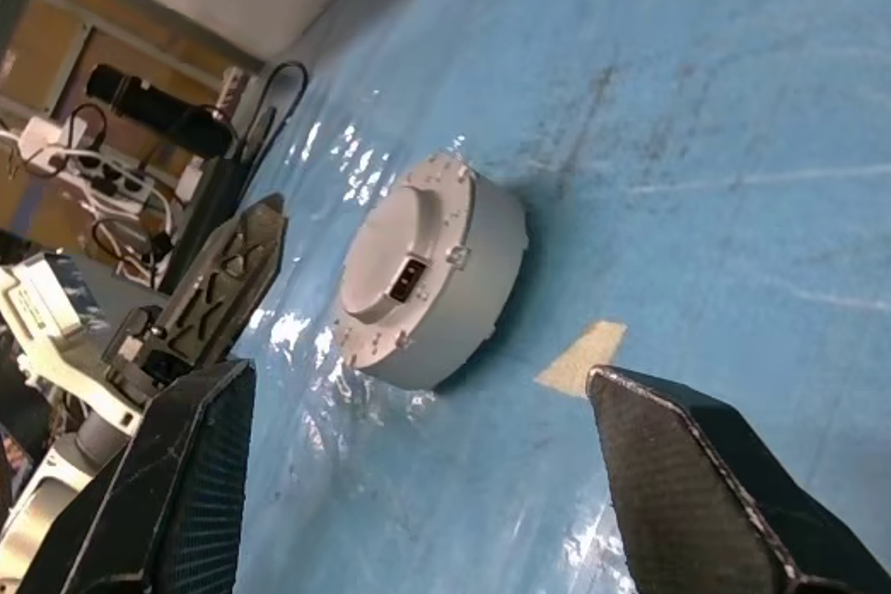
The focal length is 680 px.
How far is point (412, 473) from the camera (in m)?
0.262
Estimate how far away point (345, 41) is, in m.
0.706
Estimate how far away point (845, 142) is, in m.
0.156
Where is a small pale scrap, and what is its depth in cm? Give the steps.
Pixel: (598, 347)
Endpoints: (557, 389), (622, 324)
Size in the image = sqrt((622 - 557)^2 + (389 - 324)^2) = 92 px
Real size: about 2.8 cm
Depth = focal length * real size / size in the image = 680 * 2.8 / 92 = 20.7 cm
